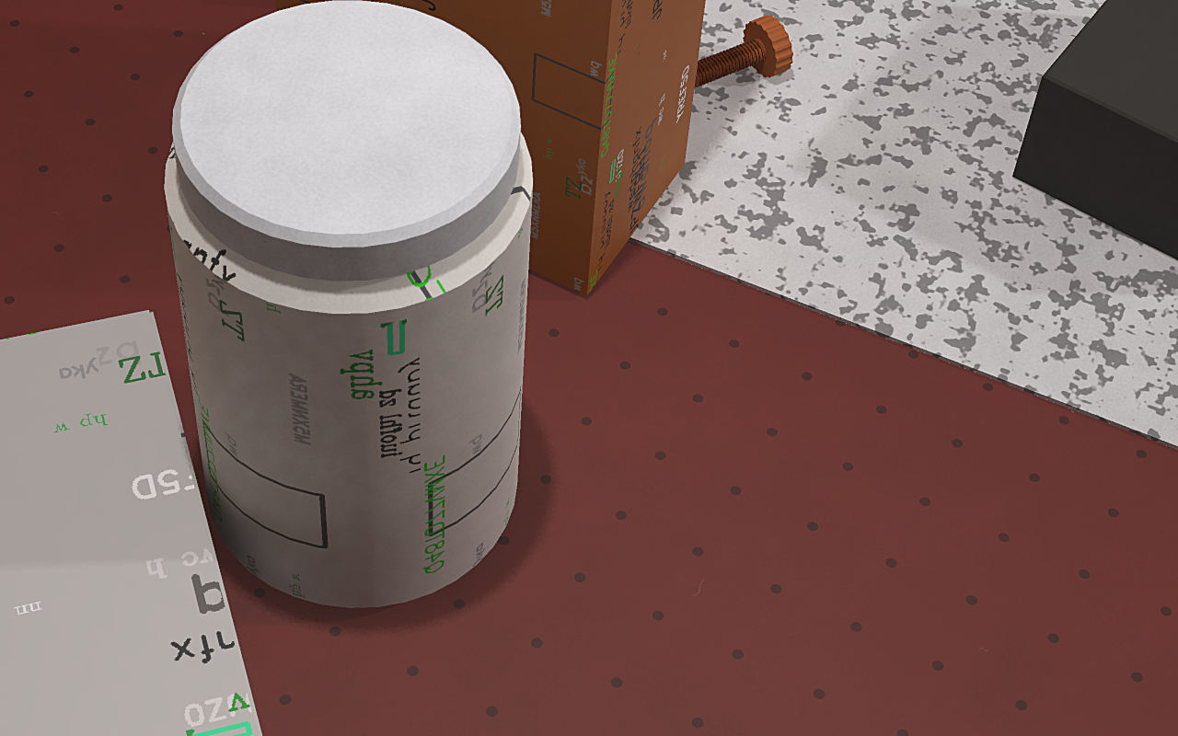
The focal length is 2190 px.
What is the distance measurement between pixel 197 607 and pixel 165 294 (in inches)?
5.27

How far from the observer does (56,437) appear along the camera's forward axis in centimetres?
56.9

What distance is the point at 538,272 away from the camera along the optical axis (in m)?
0.652

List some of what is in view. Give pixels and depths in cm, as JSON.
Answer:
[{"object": "jar", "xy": [353, 296], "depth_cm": 47.9}]

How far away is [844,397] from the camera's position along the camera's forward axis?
63.3cm

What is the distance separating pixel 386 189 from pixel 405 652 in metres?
0.148

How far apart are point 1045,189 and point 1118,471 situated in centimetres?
10.6

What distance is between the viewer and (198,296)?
0.499 meters

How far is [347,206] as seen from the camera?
0.472m

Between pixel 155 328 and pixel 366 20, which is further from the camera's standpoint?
pixel 155 328

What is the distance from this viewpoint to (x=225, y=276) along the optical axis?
1.584ft

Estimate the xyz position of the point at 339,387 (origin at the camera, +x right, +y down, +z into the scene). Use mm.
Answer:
(-57, 5, 499)

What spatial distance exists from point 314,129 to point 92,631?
0.140 metres

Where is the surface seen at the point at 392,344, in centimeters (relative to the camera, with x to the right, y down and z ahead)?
(-4.4, -0.5, 49.0)

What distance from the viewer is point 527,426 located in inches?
24.40

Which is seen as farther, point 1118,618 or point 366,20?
point 1118,618

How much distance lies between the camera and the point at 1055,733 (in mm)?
567

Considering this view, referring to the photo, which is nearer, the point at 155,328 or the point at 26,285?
the point at 155,328
